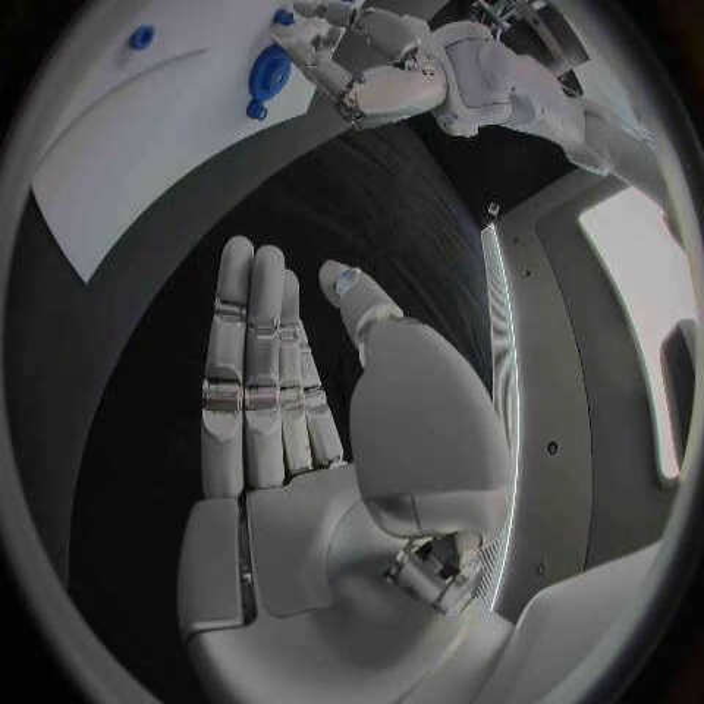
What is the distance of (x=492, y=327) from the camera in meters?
1.85

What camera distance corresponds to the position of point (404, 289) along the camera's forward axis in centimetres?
107.2

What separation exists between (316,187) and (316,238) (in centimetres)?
27.6

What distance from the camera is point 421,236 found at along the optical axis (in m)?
1.32

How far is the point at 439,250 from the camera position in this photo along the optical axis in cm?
144.9

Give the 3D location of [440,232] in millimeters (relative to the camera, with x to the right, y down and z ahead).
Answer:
(852, -868, 1549)

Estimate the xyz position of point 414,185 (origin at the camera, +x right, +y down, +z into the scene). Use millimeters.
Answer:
(603, -1191, 1466)

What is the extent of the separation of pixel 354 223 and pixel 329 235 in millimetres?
192

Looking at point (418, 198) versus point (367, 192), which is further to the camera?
point (418, 198)

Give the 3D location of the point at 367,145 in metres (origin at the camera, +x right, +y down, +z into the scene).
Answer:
(0.160, -1.278, 1.207)

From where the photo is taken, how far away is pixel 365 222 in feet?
3.31

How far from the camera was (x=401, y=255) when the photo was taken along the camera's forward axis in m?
1.12

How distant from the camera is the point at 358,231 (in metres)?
0.96

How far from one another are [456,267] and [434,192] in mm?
751

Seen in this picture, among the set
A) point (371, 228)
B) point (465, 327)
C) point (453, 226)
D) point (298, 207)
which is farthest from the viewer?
point (453, 226)

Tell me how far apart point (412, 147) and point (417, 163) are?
0.961ft

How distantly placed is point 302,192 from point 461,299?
139.7cm

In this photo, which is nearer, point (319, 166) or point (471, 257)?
point (319, 166)

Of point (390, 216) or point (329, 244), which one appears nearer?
point (329, 244)

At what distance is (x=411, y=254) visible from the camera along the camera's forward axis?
1.19 metres

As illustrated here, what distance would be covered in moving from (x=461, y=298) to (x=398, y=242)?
0.78m

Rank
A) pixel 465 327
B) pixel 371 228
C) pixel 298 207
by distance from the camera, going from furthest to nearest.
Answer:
pixel 465 327 → pixel 371 228 → pixel 298 207

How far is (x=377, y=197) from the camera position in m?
1.12
